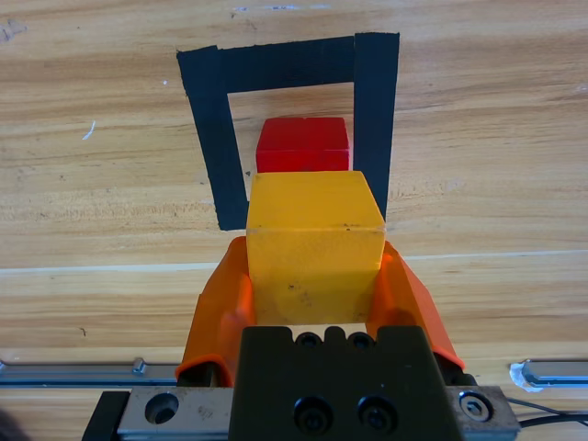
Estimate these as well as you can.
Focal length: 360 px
Q1. How far into the scene is point <506, 222>, counting from the camera in cm?
A1. 21.3 centimeters

Q2. What depth does the camera see point <521, 226> at in cm?
A2. 21.4 centimeters

Q3. What's the distance to point <487, 173> from the camera position in cm?
A3. 19.5 centimeters

